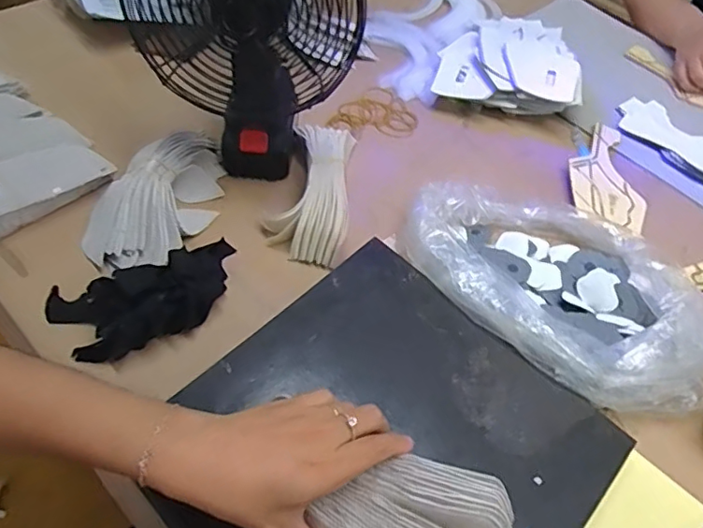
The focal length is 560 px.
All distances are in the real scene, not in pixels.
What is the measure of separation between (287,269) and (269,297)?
0.043 m

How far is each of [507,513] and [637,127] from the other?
0.586 metres

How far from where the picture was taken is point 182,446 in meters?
0.332

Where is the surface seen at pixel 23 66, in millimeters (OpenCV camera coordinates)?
(-440, -266, 759)

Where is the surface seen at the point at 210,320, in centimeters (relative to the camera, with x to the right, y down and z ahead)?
(-13.1, 5.3, 52.6)

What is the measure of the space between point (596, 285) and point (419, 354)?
0.696 ft

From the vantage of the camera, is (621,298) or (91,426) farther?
(621,298)

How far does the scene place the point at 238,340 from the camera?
0.500 meters

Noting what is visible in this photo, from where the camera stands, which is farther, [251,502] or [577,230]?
[577,230]

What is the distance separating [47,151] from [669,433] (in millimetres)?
655

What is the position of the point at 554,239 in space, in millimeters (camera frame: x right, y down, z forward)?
(225, -27, 624)

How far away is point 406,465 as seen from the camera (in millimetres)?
384

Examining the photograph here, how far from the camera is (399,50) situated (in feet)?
2.735

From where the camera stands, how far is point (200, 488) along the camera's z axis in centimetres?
32.8

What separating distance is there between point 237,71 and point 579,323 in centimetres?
40.6

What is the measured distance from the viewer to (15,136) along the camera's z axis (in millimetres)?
583

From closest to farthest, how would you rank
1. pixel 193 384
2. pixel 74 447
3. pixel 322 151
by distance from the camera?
pixel 74 447
pixel 193 384
pixel 322 151

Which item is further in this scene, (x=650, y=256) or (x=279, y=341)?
(x=650, y=256)

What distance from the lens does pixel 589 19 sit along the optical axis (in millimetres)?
915

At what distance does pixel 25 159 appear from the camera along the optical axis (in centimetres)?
56.7

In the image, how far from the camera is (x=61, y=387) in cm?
35.6

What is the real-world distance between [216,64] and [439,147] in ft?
0.985

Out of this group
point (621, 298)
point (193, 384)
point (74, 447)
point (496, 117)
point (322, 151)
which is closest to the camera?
point (74, 447)
